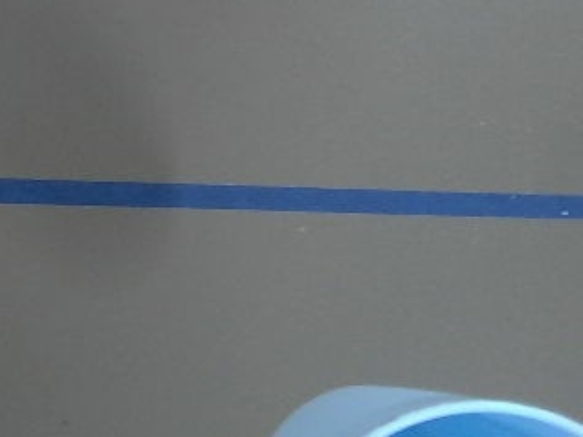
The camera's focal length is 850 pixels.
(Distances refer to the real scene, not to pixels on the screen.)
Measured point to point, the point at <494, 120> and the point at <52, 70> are 18.5 centimeters apart.
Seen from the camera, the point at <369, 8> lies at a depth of 35.2 centimeters.
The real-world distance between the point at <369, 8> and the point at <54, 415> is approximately 21.0 centimeters.
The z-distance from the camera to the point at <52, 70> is 32.9 centimeters.
